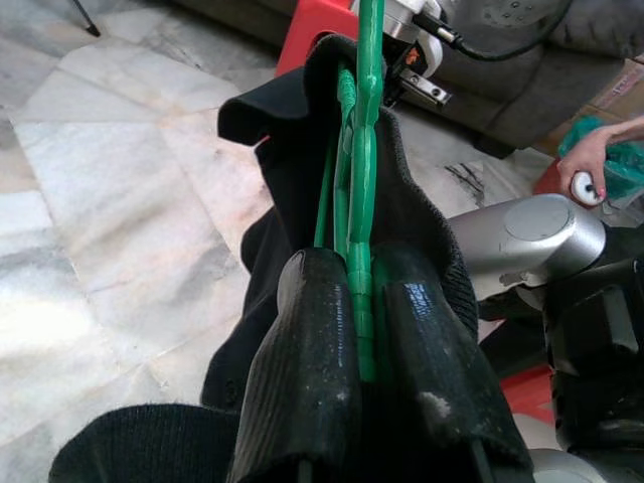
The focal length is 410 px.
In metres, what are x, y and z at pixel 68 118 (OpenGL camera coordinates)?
(-0.659, 0.316, -1.041)

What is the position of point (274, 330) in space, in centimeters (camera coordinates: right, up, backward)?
(-0.8, -1.5, -6.7)

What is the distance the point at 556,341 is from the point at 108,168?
102.8cm

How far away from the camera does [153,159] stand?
1051 millimetres

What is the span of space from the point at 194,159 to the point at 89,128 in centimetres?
27.4

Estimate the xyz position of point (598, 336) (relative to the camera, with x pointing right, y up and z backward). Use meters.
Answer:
(0.180, -0.063, -0.264)

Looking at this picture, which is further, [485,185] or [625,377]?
[485,185]

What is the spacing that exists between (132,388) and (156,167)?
1.805 feet

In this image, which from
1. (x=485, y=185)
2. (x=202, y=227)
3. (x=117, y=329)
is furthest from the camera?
(x=485, y=185)

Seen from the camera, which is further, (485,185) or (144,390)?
(485,185)

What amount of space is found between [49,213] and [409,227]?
101.7 centimetres

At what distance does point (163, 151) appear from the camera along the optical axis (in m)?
1.075

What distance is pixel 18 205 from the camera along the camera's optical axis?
2.913 feet

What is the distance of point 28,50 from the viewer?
112.2cm

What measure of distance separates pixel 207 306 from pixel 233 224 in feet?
0.744

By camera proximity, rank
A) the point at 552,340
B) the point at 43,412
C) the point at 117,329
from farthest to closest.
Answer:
the point at 117,329, the point at 43,412, the point at 552,340

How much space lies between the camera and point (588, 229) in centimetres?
30.4

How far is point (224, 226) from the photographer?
39.67 inches

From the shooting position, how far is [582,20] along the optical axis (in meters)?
1.168

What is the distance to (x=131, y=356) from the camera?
791 millimetres

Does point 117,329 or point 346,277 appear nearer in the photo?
point 346,277

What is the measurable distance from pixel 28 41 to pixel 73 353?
3.063 feet

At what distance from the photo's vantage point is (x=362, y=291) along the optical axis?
0.255ft
